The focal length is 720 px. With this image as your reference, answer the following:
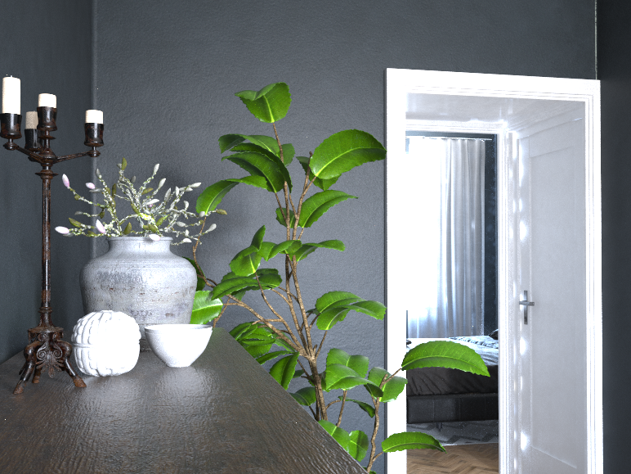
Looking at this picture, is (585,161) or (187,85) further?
(585,161)

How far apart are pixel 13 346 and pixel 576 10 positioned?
330 centimetres

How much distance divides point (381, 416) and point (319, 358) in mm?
415

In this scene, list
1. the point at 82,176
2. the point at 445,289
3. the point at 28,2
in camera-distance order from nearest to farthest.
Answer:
1. the point at 28,2
2. the point at 82,176
3. the point at 445,289

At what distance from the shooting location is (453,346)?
2.22 m

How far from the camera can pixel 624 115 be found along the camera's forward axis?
3529 millimetres

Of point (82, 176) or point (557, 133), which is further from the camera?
point (557, 133)

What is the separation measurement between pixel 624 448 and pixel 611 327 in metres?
0.58

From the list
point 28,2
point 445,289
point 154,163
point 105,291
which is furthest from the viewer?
point 445,289

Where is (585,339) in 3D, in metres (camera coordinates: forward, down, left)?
(3.71, 0.52, -1.38)

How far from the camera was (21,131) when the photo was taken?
1.58 meters

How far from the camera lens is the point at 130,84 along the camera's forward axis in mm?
3265

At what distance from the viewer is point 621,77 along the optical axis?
11.7 ft

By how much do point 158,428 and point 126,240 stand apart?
76 cm

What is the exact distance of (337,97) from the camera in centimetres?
347

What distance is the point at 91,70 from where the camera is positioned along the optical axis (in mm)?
3213

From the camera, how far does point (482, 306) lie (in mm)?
8498

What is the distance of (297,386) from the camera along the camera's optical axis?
3.38m

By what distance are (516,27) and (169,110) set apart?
5.86ft

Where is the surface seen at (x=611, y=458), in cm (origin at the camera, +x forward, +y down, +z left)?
(359, 110, -147)

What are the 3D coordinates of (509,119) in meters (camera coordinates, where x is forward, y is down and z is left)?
(4.50, -0.73, -1.20)

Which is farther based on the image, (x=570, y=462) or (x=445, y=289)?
(x=445, y=289)

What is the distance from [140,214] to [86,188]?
1.59 metres
